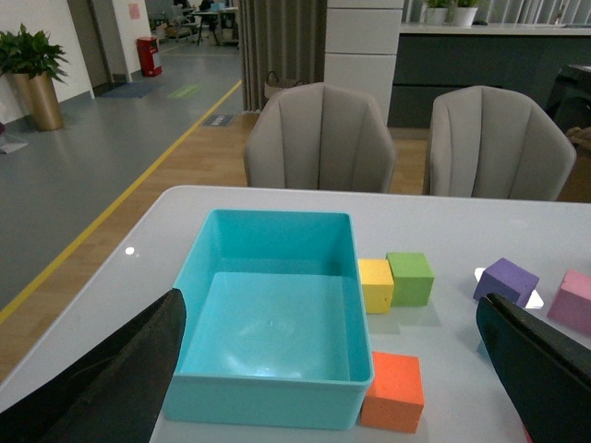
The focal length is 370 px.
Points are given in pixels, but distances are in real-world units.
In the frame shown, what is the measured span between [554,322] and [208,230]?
552 millimetres

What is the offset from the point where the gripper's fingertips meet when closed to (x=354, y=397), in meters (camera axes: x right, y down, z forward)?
(0.050, 0.150, 0.266)

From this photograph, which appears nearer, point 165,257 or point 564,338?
point 564,338

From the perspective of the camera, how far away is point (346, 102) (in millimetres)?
969

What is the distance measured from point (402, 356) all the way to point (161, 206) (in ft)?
2.17

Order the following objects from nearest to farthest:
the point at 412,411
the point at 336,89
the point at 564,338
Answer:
1. the point at 564,338
2. the point at 412,411
3. the point at 336,89

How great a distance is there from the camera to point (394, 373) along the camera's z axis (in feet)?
1.34

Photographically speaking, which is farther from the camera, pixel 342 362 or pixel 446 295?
pixel 446 295

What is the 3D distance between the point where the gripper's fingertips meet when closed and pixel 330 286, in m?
0.52

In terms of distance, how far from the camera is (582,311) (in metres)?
0.52

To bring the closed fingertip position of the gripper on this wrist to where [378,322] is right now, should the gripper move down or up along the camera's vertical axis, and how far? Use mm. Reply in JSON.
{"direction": "down", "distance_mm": 123}

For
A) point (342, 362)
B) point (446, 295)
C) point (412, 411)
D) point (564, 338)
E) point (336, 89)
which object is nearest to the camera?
point (564, 338)

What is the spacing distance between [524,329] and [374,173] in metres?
0.93

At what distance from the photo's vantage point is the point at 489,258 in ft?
2.26

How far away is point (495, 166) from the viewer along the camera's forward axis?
996mm

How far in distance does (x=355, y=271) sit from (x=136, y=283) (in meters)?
0.38

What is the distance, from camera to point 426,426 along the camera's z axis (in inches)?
16.49

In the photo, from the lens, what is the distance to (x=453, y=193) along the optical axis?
100.9 centimetres

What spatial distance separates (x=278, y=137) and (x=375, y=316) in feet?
1.91

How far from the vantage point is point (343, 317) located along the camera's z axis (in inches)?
21.97

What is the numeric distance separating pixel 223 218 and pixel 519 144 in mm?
832

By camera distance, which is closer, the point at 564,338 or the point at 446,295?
the point at 564,338

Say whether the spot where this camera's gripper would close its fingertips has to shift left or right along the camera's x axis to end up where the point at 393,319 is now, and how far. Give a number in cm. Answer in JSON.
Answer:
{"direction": "right", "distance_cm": 14.1}

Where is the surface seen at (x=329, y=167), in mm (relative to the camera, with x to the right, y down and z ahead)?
(93, -162, 1008)

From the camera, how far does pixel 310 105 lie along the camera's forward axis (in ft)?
3.20

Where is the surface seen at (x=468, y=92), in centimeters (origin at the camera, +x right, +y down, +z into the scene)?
(46.2, -35.7, 97.5)

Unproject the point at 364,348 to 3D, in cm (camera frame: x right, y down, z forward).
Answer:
(7.5, 13.1, 39.8)
